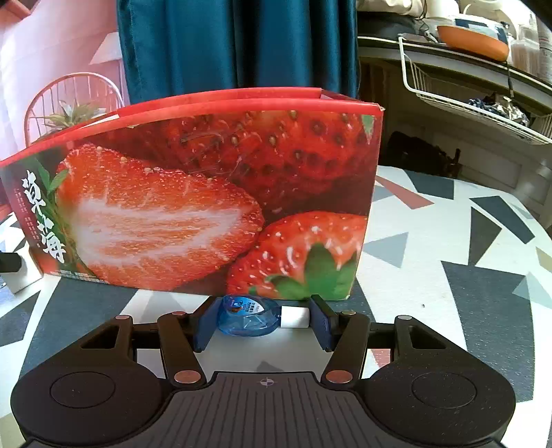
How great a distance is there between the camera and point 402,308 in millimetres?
159

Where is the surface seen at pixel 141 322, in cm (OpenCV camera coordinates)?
(-8.6, 5.7, 15.9)

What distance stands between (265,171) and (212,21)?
0.406 meters

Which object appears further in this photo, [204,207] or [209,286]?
[209,286]

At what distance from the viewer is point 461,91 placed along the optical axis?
35.3cm

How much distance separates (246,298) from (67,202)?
14.0cm

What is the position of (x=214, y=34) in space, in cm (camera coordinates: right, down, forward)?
(-8.8, -35.7, 33.5)

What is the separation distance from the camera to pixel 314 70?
1.290ft

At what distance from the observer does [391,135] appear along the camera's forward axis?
742 mm

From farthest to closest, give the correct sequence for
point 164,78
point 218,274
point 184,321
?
point 164,78 → point 218,274 → point 184,321

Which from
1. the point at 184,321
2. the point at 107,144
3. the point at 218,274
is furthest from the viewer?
the point at 218,274

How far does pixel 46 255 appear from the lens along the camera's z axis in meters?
0.176

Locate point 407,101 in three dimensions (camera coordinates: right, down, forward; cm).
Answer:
(52.1, -50.9, 73.5)

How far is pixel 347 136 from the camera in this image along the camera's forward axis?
10.7 cm

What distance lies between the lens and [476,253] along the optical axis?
0.199m

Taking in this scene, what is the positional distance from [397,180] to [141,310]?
0.368 m

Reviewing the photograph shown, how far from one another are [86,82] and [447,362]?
104.5cm

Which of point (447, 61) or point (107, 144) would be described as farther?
point (447, 61)

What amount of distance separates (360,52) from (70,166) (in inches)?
21.99

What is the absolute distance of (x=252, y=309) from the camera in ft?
0.436

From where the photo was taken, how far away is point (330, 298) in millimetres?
169

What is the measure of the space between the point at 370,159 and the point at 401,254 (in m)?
0.129

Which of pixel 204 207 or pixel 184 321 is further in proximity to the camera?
pixel 204 207
